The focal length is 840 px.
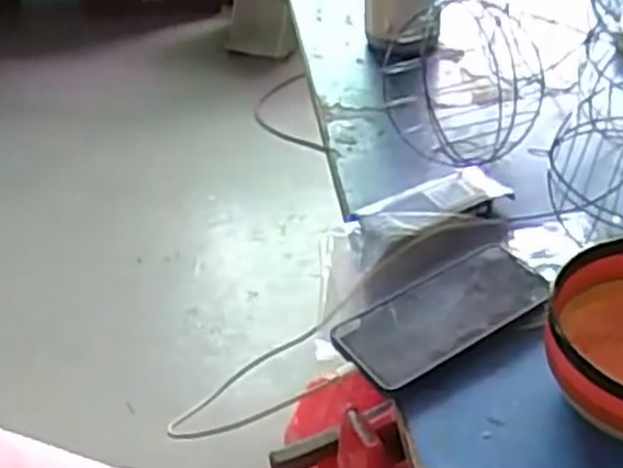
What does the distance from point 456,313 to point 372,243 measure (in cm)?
10.0

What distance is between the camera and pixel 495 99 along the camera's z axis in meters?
0.924

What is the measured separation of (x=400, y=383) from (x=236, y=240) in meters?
1.370

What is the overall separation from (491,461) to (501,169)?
1.151 ft

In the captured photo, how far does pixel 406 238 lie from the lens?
0.686 m

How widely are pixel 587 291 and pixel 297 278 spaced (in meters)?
1.209

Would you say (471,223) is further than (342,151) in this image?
No

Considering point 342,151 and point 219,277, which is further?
point 219,277

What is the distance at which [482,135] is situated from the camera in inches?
35.69

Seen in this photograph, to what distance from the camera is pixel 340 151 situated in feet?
2.799

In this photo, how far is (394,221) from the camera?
2.250ft

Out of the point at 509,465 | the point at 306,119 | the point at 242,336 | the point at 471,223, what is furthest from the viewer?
the point at 306,119

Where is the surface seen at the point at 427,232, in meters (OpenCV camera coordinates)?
(0.096, -0.001, 0.691)

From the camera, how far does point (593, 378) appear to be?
0.481 metres

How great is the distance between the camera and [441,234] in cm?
69.4

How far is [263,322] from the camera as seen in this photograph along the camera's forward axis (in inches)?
67.26

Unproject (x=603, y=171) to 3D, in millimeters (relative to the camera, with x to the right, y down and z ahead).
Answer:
(270, -57, 752)

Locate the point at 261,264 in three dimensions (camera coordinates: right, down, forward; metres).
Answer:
(-0.104, 0.064, 1.823)

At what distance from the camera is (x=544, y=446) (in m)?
0.523

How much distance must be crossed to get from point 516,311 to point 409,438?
141mm

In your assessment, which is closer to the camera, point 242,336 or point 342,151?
point 342,151

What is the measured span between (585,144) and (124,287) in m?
1.455

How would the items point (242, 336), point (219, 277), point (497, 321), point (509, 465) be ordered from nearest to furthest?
point (509, 465) → point (497, 321) → point (242, 336) → point (219, 277)
